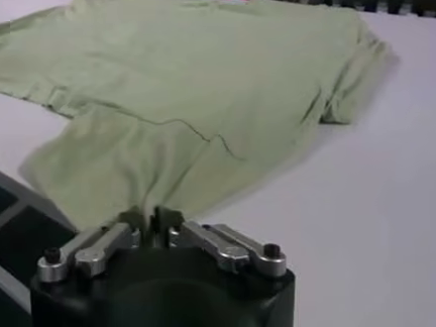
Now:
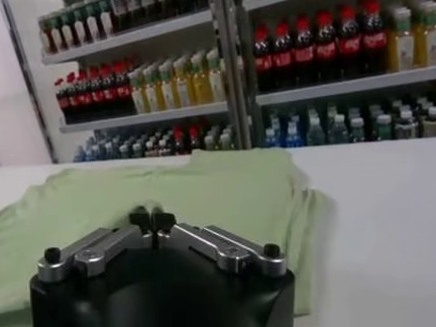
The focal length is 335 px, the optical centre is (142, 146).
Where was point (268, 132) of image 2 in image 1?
hidden
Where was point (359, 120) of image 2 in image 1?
hidden
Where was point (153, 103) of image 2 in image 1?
out of view
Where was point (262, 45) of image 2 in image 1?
out of view
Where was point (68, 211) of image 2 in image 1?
[117, 21]
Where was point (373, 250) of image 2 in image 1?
[426, 96]
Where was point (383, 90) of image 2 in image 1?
out of view
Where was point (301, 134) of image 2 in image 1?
hidden
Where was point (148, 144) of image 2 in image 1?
hidden
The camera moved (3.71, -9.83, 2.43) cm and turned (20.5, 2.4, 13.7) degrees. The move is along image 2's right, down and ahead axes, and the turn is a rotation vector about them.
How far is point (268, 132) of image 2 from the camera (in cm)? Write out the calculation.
Same point in image 1: hidden, so can't triangulate
Depth ~ 133.2 cm
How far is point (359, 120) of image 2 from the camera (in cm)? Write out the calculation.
Same point in image 1: hidden, so can't triangulate
Depth ~ 118.6 cm
